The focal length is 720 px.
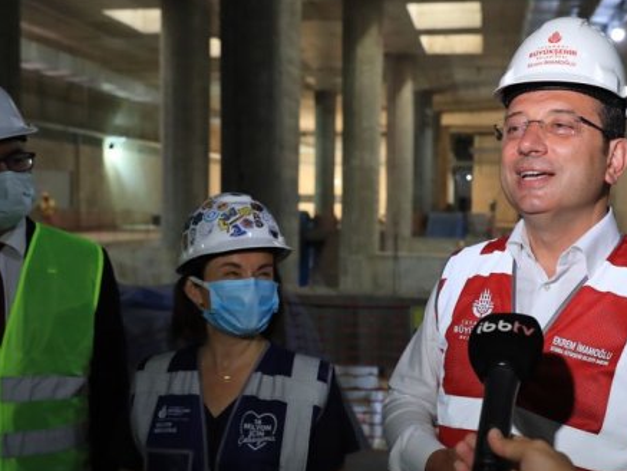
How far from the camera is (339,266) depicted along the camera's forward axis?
1934cm

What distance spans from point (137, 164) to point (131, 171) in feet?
2.74

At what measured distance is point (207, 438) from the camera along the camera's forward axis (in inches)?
88.0

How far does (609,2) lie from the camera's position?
14757 mm

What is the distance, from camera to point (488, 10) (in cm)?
2045

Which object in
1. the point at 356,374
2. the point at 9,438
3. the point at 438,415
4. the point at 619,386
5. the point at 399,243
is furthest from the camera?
the point at 399,243

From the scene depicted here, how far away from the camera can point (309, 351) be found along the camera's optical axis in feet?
21.4

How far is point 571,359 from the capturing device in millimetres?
1706

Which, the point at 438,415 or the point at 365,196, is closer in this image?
the point at 438,415

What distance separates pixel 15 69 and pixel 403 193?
20.2 meters

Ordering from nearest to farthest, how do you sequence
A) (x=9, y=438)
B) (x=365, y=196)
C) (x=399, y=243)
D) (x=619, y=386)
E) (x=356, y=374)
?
(x=619, y=386) < (x=9, y=438) < (x=356, y=374) < (x=365, y=196) < (x=399, y=243)

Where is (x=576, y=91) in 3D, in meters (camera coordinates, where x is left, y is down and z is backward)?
(-0.71, -0.39, -1.91)

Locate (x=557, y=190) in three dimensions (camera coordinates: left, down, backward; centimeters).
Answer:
(-66, -12, -189)

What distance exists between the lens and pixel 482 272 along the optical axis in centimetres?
202

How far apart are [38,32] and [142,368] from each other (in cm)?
2561

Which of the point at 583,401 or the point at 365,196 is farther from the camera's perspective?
the point at 365,196

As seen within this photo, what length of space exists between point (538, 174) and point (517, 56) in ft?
1.24

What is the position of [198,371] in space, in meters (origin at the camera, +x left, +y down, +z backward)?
(0.38, 0.45, -2.38)

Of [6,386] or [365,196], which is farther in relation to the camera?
[365,196]

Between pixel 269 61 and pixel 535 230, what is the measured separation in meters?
8.65

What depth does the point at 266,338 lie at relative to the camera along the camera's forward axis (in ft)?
8.60

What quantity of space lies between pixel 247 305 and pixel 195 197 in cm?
1785

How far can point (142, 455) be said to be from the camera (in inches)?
90.6
